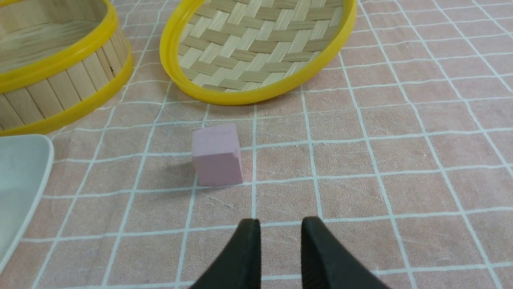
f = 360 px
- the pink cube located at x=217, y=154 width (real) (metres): 0.04
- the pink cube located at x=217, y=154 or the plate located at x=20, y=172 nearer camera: pink cube
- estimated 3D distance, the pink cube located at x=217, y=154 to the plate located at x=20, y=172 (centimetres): 18
